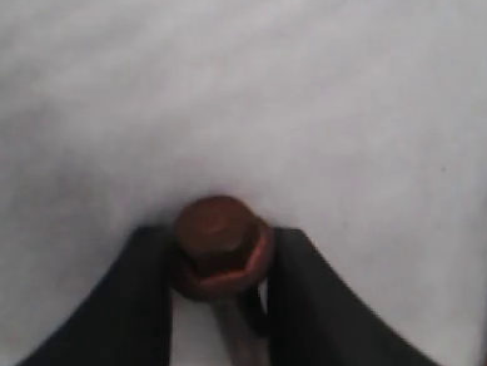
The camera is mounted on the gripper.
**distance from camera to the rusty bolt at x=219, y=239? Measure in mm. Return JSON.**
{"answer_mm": 104}

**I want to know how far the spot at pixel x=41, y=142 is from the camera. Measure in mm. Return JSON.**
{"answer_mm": 99}

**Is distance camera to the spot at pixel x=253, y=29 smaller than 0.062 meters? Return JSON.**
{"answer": false}

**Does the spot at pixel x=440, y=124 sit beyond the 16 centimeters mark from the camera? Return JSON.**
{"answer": false}

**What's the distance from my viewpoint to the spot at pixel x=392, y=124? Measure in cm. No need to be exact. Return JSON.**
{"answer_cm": 11}

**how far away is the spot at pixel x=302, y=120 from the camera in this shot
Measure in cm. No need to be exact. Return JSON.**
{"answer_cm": 11}

